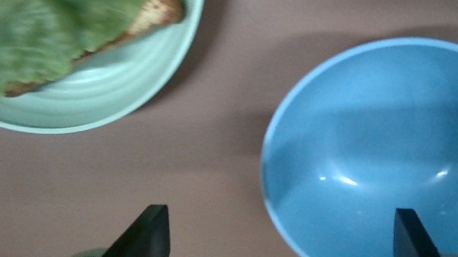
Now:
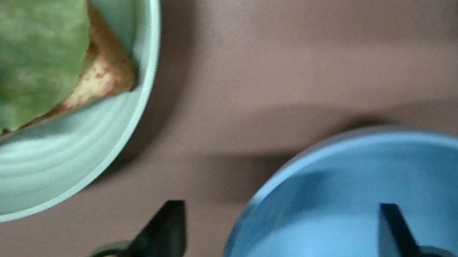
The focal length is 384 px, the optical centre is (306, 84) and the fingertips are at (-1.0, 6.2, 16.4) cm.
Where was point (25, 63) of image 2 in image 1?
out of view
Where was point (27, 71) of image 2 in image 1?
[97, 4]
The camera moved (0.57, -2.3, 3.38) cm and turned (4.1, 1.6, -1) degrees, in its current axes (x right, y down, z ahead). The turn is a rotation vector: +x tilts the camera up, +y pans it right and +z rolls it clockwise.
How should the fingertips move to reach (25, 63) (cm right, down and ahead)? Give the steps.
In image 1: out of view, so can't triangulate
Depth by eye ~ 15.2 cm
Right of the camera ~ -11.3 cm
Down from the camera ~ -0.8 cm
From the fingertips = (right, down, depth) - fingertips = (-11.3, -0.8, 15.2) - (-1.0, 6.2, 16.4) = (-10.3, -7.0, -1.2) cm
Would the fingertips close on that exact spot? no
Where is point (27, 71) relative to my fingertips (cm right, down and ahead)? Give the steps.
In image 1: (97, 4)
Lens distortion: small
Corrected for the turn = (97, 4) rotated by (-4.1, -1.6, 1) degrees = (87, 28)
Parallax in x = 87 - 27 = 60 px
Pixels from centre = 87 - 306 = -219 px
Depth = (focal length * move right - pixels from centre * move ahead) / parallax = (384 * 0.57 - (-219) * 3.38) / 60 = (218.88 - (-740.22)) / 60 = 959.1 / 60 = 16.0 cm
Right of the camera ~ -11.8 cm
Down from the camera ~ -0.5 cm
From the fingertips = (right, down, depth) - fingertips = (-11.8, -0.5, 16.0) - (-1.0, 6.2, 16.4) = (-10.8, -6.7, -0.4) cm
Would the fingertips close on that exact spot? no
